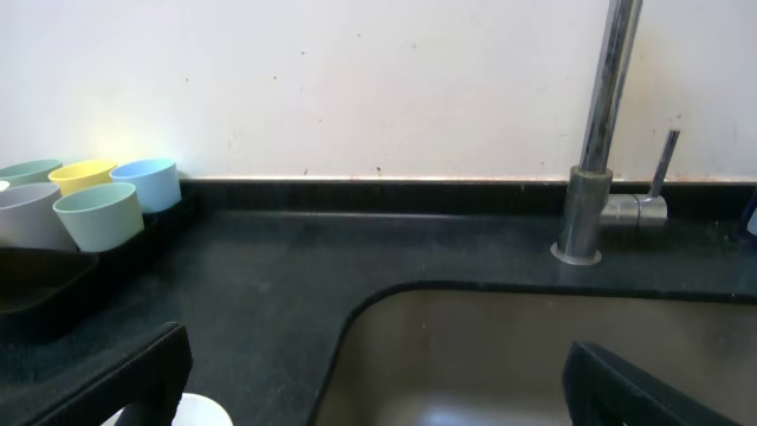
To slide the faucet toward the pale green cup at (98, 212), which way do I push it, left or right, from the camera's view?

Left.

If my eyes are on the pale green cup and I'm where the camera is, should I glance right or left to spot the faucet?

Right.

